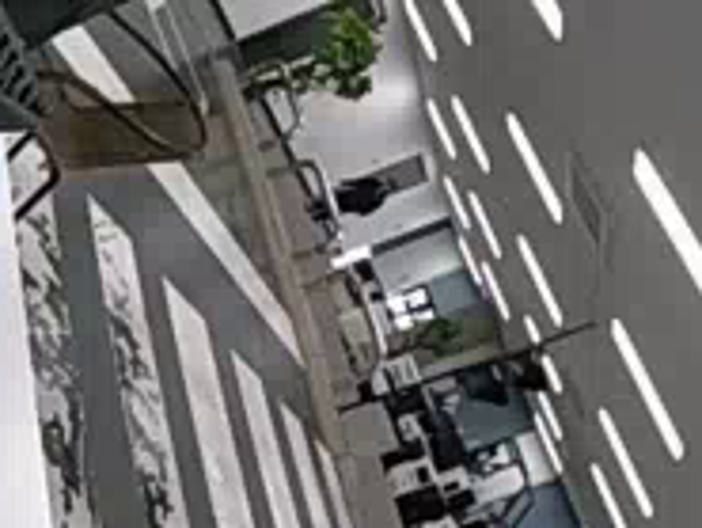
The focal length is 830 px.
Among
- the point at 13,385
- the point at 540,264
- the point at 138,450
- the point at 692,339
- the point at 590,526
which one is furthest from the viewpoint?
the point at 590,526

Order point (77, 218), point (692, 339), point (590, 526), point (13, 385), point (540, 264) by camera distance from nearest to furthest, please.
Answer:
point (13, 385), point (77, 218), point (692, 339), point (540, 264), point (590, 526)

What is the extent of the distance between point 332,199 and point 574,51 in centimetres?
271.4

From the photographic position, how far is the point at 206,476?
3.523 meters

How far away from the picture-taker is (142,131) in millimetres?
2141

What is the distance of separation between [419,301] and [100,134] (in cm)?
565.5

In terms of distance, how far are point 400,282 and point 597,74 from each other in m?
2.932

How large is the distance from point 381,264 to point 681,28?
4.036m

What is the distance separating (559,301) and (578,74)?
8.684 ft

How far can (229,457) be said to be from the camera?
13.010 feet

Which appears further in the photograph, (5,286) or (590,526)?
(590,526)

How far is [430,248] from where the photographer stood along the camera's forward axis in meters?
7.652

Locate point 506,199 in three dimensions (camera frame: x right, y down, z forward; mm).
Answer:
(1394, -567, 7505)

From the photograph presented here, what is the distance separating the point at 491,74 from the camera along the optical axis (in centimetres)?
744.2

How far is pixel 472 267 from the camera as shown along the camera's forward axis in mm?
7621

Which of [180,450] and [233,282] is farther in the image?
[233,282]

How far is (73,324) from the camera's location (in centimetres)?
281.2

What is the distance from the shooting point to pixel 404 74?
7927 mm

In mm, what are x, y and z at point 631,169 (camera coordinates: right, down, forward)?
(1757, -586, 5245)

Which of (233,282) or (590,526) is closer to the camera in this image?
(233,282)

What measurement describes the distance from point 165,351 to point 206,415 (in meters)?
0.417

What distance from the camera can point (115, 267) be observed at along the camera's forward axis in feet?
11.369

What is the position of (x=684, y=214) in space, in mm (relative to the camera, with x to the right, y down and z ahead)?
(1873, -270, 4679)
